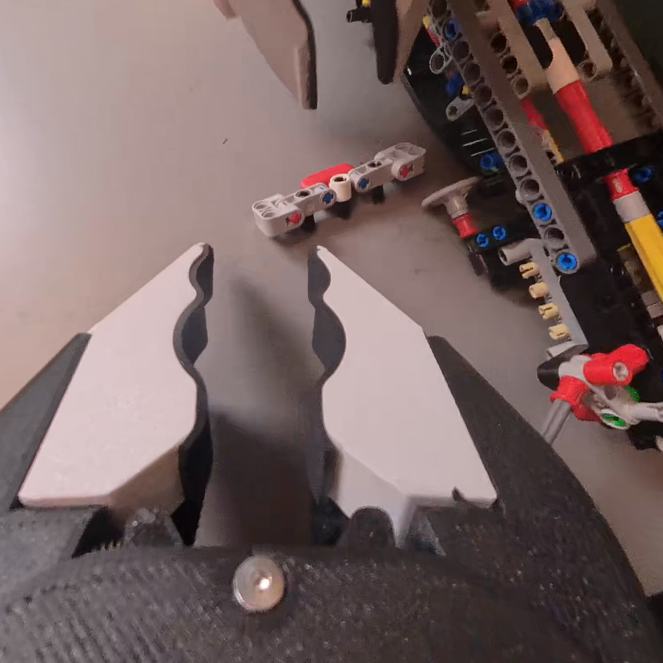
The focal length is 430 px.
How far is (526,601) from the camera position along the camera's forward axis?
6.1cm

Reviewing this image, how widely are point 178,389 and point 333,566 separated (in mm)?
41

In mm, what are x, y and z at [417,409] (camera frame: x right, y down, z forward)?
(14, 13, 82)

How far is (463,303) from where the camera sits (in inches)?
7.34

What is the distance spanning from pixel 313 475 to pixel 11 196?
0.15 meters

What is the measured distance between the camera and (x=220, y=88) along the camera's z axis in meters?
0.17

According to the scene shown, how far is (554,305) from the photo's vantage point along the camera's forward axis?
166 mm

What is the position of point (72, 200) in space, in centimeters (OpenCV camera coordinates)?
(-10.0, -5.1, 14.7)

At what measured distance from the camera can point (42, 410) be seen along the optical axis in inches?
2.76

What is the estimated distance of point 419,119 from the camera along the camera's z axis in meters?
0.19

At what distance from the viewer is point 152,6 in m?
0.17

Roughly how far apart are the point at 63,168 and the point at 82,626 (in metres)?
0.16

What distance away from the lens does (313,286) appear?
126mm

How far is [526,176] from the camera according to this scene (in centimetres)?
13.8

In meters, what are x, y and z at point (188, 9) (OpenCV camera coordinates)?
(-0.064, -0.144, 0.170)

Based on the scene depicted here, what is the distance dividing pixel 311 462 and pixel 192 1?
0.20 m
